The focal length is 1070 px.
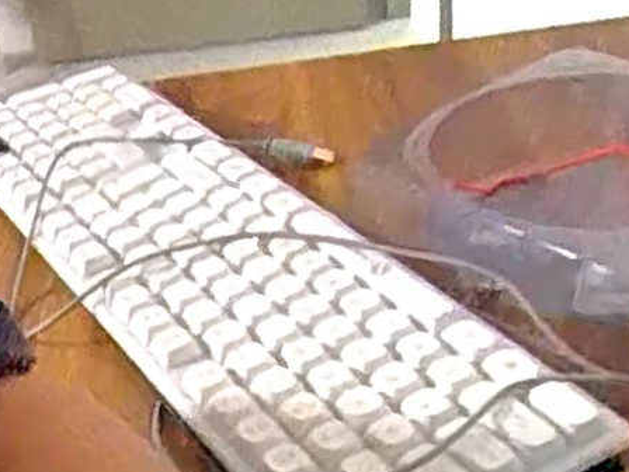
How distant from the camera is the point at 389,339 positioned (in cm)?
41.9

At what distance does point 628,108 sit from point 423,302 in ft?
0.531

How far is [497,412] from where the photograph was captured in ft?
1.248

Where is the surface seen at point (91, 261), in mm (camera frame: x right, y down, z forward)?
(-103, 12, 489)

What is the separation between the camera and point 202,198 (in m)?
0.526

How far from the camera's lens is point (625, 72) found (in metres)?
0.540

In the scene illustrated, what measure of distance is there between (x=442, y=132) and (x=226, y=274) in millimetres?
176

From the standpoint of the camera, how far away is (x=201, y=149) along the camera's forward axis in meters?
0.570

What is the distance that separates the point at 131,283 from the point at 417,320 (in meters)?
0.127

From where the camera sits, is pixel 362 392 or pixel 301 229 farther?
pixel 301 229

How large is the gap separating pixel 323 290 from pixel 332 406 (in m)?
0.075

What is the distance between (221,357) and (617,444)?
148mm

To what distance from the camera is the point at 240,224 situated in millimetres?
505

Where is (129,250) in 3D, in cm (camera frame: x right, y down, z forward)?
(-8.6, 0.7, 49.0)

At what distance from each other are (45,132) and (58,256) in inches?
5.67

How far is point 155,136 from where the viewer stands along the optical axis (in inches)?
23.10

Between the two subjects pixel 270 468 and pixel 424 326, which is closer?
pixel 270 468

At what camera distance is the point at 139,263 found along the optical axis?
47.9 cm

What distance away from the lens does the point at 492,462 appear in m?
0.363

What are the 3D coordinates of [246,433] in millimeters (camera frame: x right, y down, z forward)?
(-24, 71, 381)

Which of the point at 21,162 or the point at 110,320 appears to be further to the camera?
the point at 21,162

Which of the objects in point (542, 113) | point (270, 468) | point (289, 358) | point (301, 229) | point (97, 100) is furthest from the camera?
point (97, 100)

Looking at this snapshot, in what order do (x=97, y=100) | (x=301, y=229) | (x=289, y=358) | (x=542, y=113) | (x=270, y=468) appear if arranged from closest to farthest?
(x=270, y=468), (x=289, y=358), (x=301, y=229), (x=542, y=113), (x=97, y=100)
